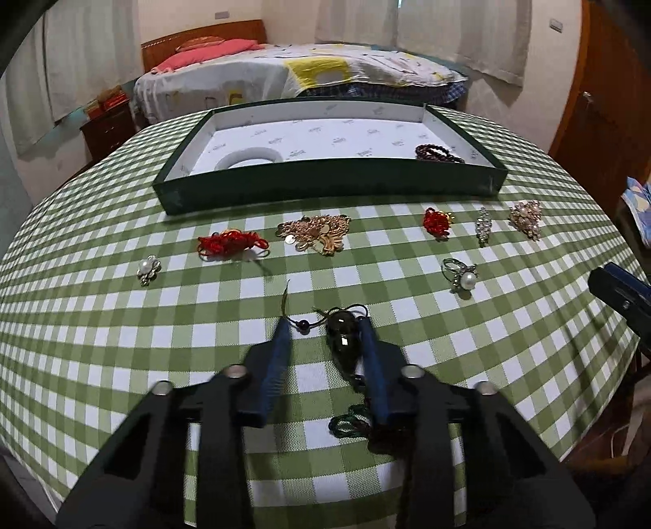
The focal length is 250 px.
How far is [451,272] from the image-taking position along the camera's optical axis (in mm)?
154

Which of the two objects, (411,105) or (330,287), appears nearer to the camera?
(330,287)

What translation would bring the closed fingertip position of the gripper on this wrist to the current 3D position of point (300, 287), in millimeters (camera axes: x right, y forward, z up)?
(-15, 15, 20)

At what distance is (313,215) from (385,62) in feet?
3.375

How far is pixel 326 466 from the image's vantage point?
8.4 cm

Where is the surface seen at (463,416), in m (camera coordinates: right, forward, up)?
(0.044, 0.060, -0.049)

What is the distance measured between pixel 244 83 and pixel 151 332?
703 mm

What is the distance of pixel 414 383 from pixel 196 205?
19.8 cm

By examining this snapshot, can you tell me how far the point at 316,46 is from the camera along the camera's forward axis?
1203 millimetres

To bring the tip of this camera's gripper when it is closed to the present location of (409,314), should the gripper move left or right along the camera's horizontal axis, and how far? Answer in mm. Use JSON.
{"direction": "right", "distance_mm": 48}

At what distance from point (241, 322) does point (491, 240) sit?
19.7 cm

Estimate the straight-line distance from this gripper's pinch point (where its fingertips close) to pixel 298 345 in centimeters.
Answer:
1.7

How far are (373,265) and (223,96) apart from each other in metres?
0.808

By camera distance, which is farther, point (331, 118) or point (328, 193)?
point (331, 118)

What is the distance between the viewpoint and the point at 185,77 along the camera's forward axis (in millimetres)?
737

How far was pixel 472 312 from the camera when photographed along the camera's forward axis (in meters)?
0.135

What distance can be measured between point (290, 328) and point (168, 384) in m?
0.074

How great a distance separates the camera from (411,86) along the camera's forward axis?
0.811 m

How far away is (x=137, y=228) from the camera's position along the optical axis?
0.179m

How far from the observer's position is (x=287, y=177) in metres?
0.179

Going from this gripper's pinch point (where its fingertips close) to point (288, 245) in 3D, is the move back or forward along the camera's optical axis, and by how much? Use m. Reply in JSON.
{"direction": "forward", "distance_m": 0.037}

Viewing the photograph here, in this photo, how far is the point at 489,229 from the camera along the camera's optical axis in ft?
0.589

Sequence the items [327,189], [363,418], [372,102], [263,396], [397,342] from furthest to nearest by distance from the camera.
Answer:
[372,102] → [327,189] → [397,342] → [363,418] → [263,396]

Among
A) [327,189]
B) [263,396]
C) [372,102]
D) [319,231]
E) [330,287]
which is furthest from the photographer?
[372,102]

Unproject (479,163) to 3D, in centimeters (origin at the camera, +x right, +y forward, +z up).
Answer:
(17.5, 23.2, 11.4)

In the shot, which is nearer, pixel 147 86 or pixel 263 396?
pixel 263 396

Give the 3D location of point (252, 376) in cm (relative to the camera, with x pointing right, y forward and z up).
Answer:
(-2.5, 7.6, -3.8)
